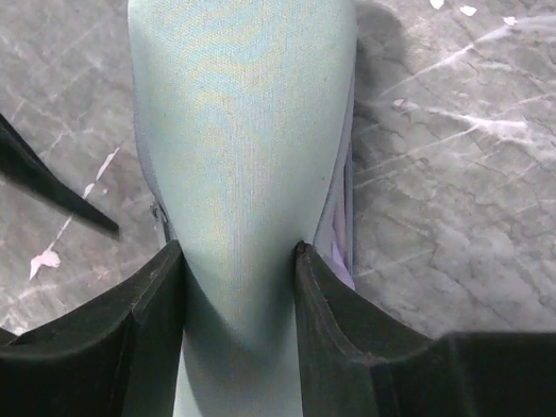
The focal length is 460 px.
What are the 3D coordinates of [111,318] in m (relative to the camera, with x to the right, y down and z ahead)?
(-0.031, 0.020, 0.084)

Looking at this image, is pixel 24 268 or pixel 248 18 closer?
pixel 248 18

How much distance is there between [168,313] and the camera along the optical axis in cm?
11.0

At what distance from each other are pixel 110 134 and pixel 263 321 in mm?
146

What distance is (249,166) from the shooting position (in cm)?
12.4

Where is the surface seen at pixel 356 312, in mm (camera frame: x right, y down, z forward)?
(15, 20, 90)

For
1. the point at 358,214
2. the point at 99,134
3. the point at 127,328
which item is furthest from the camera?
the point at 99,134

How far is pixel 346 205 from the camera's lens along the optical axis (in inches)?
6.80

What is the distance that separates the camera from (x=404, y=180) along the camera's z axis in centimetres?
17.5

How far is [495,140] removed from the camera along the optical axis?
0.160m

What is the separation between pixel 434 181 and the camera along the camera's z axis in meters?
0.171

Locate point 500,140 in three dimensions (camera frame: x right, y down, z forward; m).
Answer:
(0.076, -0.023, 0.159)

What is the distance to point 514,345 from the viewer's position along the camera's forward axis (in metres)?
0.034

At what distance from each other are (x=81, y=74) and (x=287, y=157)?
15.7 cm

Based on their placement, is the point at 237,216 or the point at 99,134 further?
the point at 99,134

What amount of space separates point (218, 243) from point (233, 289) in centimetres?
1.4

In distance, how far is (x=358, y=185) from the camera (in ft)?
0.600

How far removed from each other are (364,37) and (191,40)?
75 millimetres

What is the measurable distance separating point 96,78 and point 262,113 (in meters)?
0.141

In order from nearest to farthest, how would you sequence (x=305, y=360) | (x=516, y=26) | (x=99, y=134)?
(x=305, y=360)
(x=516, y=26)
(x=99, y=134)

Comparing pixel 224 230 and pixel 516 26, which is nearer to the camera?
pixel 224 230

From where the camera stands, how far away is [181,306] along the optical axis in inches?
4.91
